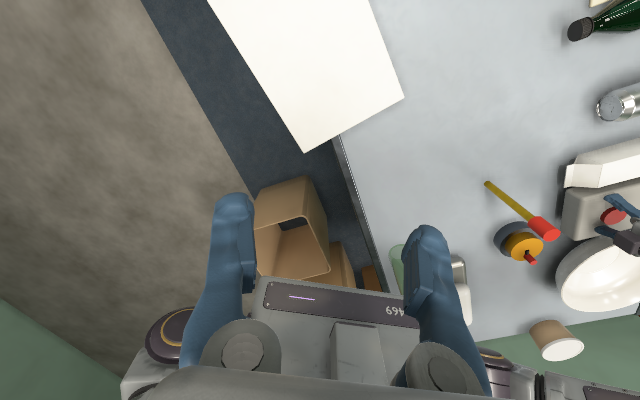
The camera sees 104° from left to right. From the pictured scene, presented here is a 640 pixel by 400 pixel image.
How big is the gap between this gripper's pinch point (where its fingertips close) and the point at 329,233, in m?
1.635

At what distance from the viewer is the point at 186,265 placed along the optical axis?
193.7 cm

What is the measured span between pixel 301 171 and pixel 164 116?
0.800 meters

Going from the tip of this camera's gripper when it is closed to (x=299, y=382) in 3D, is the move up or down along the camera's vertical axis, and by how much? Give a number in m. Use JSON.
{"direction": "down", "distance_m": 0.018}

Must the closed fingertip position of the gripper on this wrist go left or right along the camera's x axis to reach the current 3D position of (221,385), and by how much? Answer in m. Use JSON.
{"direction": "left", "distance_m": 0.021}

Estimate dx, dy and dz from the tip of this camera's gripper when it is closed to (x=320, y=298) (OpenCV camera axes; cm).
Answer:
(-0.5, 15.1, 29.7)

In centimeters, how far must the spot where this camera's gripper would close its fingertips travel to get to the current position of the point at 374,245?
61.7

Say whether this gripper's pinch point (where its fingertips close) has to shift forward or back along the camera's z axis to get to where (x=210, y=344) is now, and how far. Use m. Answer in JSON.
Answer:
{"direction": "back", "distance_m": 0.064}

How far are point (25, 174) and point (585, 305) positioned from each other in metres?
2.758

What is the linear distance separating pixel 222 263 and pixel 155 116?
162.4cm

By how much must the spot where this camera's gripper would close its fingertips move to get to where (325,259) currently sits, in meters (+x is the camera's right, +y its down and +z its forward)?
(0.022, 0.282, 1.125)

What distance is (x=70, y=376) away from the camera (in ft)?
7.971

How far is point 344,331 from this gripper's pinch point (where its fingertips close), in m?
0.263

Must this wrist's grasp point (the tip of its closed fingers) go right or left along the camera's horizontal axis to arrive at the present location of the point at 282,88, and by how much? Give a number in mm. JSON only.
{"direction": "left", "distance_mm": 80}

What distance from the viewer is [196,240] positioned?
5.940ft

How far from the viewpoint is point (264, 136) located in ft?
4.594

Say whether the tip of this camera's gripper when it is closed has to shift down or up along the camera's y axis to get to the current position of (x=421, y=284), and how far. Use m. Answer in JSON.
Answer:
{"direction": "down", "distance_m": 0.017}

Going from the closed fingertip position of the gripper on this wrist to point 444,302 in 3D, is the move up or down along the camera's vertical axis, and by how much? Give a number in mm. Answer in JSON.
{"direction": "down", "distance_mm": 22}

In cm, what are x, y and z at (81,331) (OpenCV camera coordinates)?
(-225.7, 124.4, 238.5)

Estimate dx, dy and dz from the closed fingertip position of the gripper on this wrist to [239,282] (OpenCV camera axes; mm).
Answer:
(-31, 13, -44)
